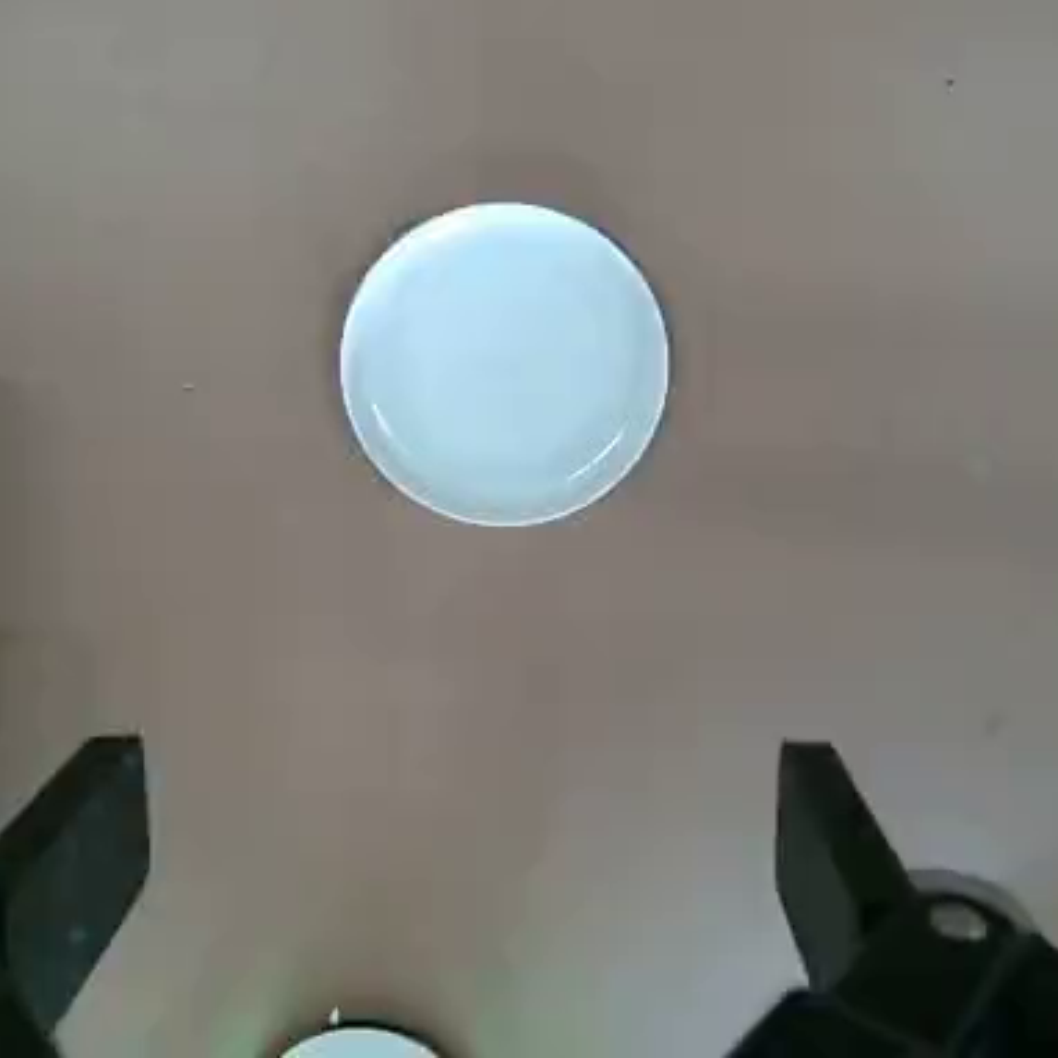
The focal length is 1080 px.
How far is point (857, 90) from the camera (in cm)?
59.6
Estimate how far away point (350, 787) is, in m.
0.69
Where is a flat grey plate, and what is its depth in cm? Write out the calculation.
Position in the image: (508, 364)
Opposite edges: (339, 365), (671, 365)
Apparent size = 671 - 339 = 332 px
Physical size ≈ 18.9 cm
Distance from the camera = focal length × physical size / apparent size = 1080 × 18.9 / 332 = 61.5 cm
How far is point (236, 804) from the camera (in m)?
0.69
